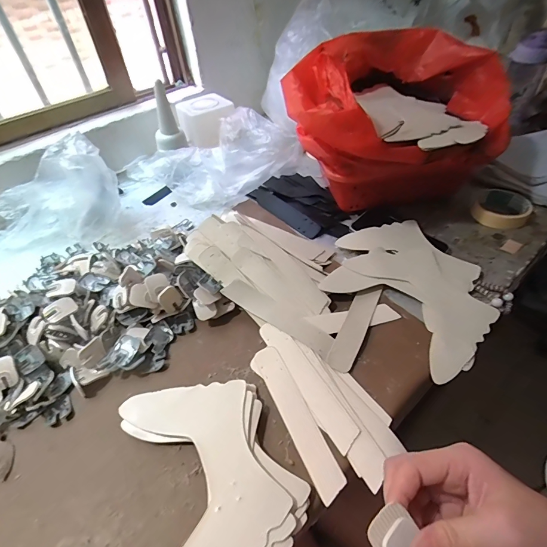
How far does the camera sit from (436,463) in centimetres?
24.5

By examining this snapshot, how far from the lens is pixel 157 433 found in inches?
15.58

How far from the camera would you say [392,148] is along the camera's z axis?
508mm

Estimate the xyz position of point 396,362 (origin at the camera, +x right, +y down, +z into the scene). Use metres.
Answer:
(0.160, 0.115, 0.454)

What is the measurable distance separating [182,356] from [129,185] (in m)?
0.51

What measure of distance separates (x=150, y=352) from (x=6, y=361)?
177mm

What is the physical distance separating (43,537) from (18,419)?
142 millimetres

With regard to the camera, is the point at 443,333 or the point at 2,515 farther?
the point at 443,333

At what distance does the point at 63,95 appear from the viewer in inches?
33.75

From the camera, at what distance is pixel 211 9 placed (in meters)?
0.92

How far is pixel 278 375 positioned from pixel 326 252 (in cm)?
24.0

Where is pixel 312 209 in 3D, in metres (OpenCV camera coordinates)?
(0.074, -0.123, 0.670)

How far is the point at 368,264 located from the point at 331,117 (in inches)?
8.91

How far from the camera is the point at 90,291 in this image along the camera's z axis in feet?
1.66

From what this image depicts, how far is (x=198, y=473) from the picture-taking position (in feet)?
1.24

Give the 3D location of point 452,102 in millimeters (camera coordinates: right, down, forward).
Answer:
(361, -345, 703)

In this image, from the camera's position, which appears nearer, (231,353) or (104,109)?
(231,353)

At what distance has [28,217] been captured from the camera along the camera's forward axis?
0.67 m

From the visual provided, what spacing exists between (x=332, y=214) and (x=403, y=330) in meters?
0.27

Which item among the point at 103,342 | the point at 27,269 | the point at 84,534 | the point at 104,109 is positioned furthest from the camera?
the point at 104,109

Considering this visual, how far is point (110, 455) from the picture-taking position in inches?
15.70

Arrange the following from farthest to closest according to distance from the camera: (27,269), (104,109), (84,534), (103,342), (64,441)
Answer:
(104,109)
(27,269)
(103,342)
(64,441)
(84,534)
